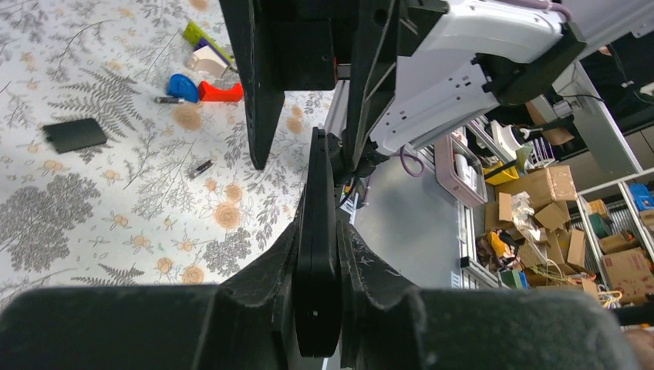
Tell me the distance from the viewpoint to the spot at pixel (440, 162). I need it in inches.
39.8 inches.
Which has the larger depth value, the spot at pixel (540, 187) or the spot at pixel (209, 69)?
The spot at pixel (540, 187).
Work out how far the spot at pixel (106, 162) is from the camera's viewpoint. I need it in inches.
16.8 inches.
how far away is the spot at pixel (129, 148) from the camera in this shot
I need it in inches.
17.8 inches.
